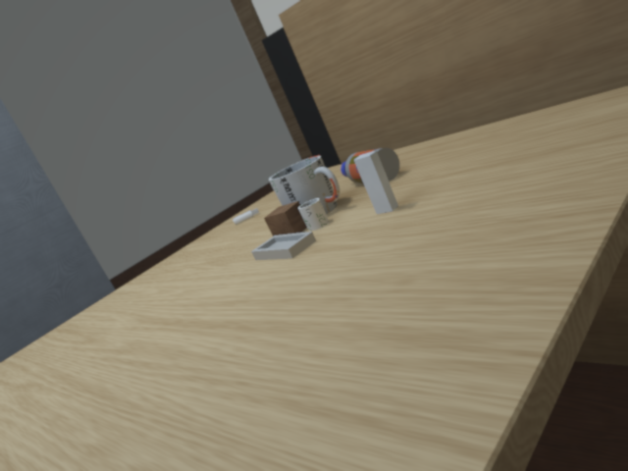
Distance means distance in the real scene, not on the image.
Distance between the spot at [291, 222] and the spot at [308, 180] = 0.077 meters
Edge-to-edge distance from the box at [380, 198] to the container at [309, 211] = 0.094 meters
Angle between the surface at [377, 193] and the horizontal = 90 deg
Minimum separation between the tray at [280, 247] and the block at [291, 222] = 0.012 meters
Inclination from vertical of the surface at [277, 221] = 1 deg
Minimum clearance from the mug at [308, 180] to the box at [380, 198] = 0.091 meters
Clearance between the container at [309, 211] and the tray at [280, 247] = 0.037 meters
